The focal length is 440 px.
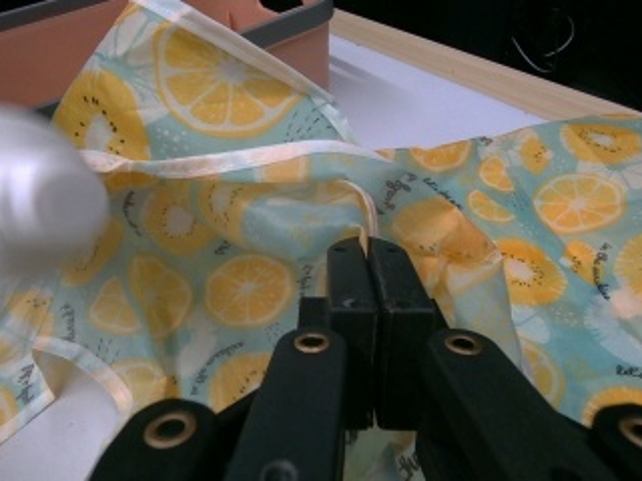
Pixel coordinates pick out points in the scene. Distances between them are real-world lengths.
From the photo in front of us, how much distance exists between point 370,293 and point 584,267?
0.201 m

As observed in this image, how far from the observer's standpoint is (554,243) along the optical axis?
24.8 centimetres

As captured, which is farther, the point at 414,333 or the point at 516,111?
the point at 516,111

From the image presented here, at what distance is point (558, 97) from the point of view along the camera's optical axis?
0.389m

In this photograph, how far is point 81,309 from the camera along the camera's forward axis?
20.7 centimetres

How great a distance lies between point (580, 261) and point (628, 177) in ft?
0.242

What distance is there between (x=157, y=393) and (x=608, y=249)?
0.246 meters

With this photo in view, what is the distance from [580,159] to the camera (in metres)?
0.283

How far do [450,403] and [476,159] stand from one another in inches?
10.55

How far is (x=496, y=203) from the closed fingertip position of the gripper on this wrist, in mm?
193

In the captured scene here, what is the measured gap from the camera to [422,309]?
7.8cm

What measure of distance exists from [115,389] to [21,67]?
0.932ft

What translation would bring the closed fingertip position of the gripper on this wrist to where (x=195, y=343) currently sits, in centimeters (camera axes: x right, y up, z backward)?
(-6.9, -4.4, -9.9)

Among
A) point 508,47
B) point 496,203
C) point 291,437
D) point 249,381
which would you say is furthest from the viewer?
point 508,47

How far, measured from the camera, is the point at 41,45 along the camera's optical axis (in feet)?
1.114

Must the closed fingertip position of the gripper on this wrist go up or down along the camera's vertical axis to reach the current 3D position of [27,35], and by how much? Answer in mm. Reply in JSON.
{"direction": "up", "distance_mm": 164}

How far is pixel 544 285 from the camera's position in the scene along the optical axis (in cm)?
23.1

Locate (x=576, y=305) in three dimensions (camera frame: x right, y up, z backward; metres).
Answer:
(0.130, -0.033, -0.221)

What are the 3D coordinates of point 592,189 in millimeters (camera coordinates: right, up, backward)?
(167, 31, -268)

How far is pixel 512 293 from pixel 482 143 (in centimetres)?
12.7

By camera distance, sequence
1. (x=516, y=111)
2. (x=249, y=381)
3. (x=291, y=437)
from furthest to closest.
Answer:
(x=516, y=111)
(x=249, y=381)
(x=291, y=437)

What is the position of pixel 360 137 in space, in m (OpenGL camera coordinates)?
(0.031, 0.082, -0.346)

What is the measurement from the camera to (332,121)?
16.5 cm

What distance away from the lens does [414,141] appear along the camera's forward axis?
0.334 m

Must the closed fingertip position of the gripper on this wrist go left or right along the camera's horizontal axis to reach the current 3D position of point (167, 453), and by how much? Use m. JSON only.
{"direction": "left", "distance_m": 0.027}

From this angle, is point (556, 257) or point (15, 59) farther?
point (15, 59)
